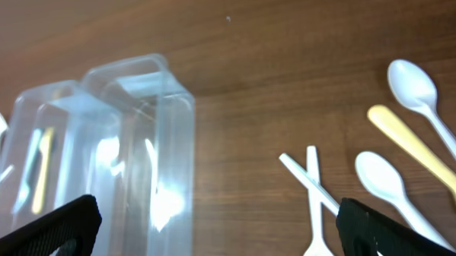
What left-right shift would put the TCP in line with the white spoon near <412, 85>? Report lengths in cm. Tell me briefly.
Answer: About 20.9 cm to the right, I think.
how far is the yellow spoon near <381, 115> off the gripper centerline, left or right? Report lengths in cm. Reply in plain English.
Answer: Roughly 18.1 cm to the right for the yellow spoon near <381, 115>.
